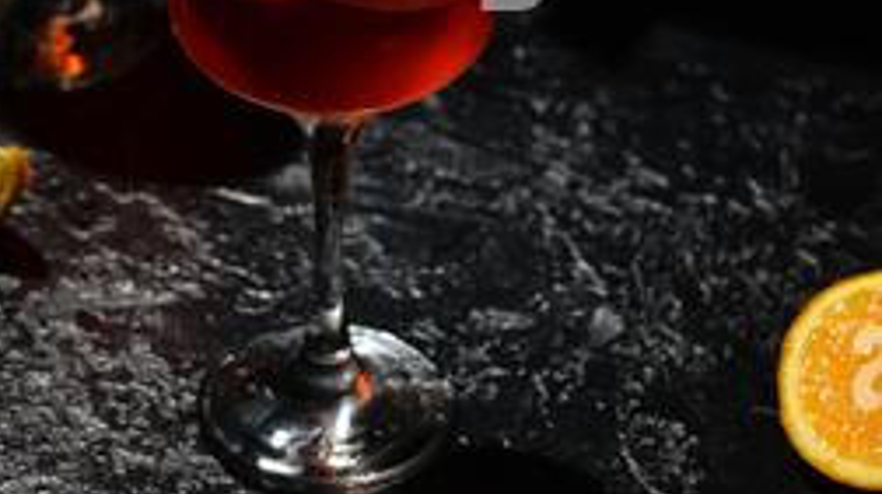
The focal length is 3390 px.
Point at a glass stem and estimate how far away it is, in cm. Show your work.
Pixel: (330, 261)
Edges: (330, 120), (330, 394)
Apparent span = 394 - 120 = 274 px
Physical span ~ 8.0 cm
Depth = focal length * physical span / apparent span = 3390 * 8.0 / 274 = 99.0 cm
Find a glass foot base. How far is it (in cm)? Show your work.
Pixel: (323, 418)
Edges: (201, 411), (449, 418)
Apparent span = sqrt((449 - 201)**2 + (418 - 411)**2) = 248 px
Physical span ~ 7.2 cm
Depth = focal length * physical span / apparent span = 3390 * 7.2 / 248 = 98.4 cm
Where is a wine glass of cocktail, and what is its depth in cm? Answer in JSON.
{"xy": [327, 29], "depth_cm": 91.4}
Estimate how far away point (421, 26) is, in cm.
91.9
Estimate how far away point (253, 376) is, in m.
0.992
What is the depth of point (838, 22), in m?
1.129
